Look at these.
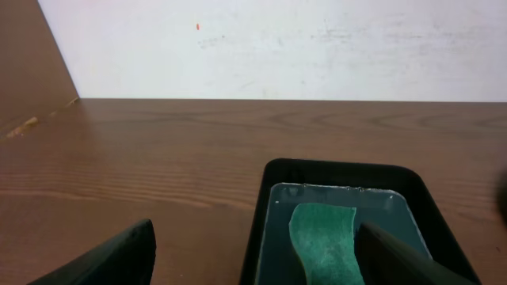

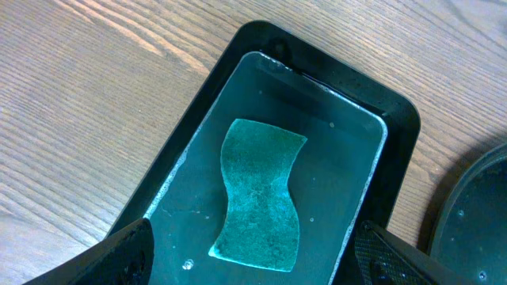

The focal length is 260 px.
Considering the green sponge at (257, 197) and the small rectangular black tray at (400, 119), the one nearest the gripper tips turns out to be the green sponge.
